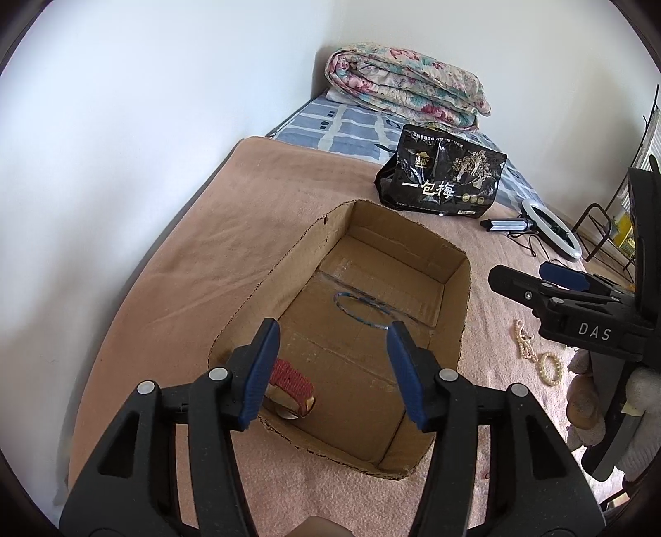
Prompt: Tell me the distance between the camera and the spot at column 310, row 352.
Response: 0.23 meters

Prompt: Tell me the distance between the camera and the cardboard box near column 265, row 285.
Response: 0.21 meters

Prompt: Tell me the distance between the camera and the spot at column 333, row 83.
Response: 0.87 meters

Prompt: Tell me the distance between the camera and the spot at column 247, row 358.
Response: 0.08 meters

Prompt: Tell me the distance between the camera and the spot at column 124, row 202.
Response: 0.22 meters

